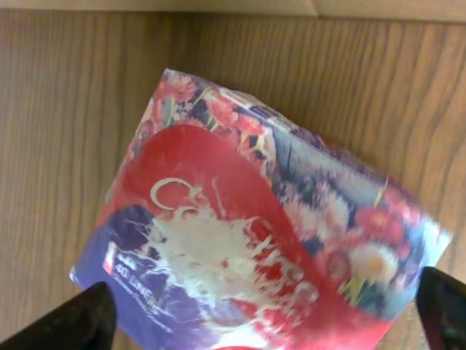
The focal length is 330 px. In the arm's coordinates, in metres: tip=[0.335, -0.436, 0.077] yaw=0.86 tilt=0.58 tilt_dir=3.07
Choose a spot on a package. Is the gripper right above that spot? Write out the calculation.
Package: pixel (261, 249)
Going straight down, the gripper lands at: (284, 280)
Gap right in the picture ~ -0.010 m
Gap up in the picture ~ 0.011 m
Picture right, in the arm's axes = (cos(yaw), sin(yaw)) = (cos(0.86), sin(0.86)) = (0.652, 0.758)
Picture up, in the arm's axes = (-sin(yaw), cos(yaw)) = (-0.758, 0.652)
Move = gap right * picture right + gap up * picture up = -0.010 * (0.652, 0.758) + 0.011 * (-0.758, 0.652) = (-0.015, 0.000) m
Target = tip + move = (0.335, -0.436) + (-0.015, 0.000) = (0.320, -0.436) m
Distance to move = sqrt((-0.015)**2 + 0.000**2) = 0.015 m
Lined up (within 0.02 m)? 0.015 < 0.02, so yes
